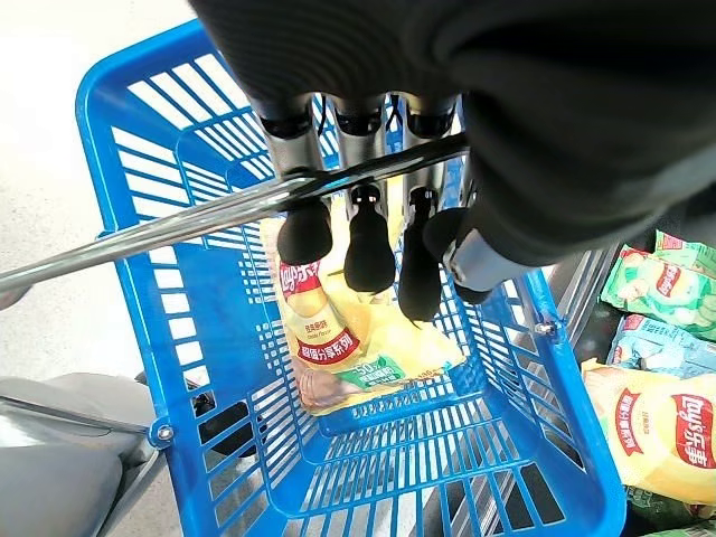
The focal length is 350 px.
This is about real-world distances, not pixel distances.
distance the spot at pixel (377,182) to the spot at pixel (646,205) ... 7 centimeters.
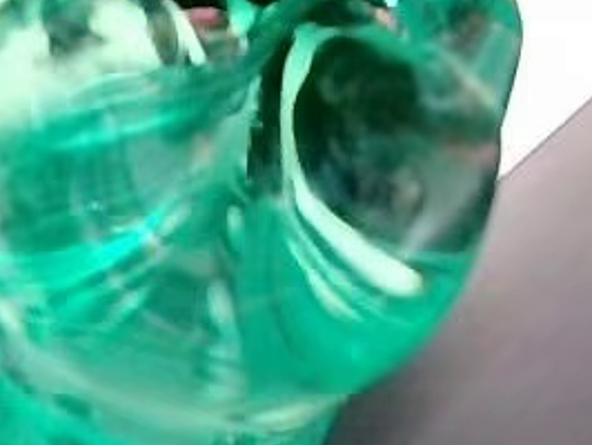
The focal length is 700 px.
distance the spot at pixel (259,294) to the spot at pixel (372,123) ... 3 centimeters.
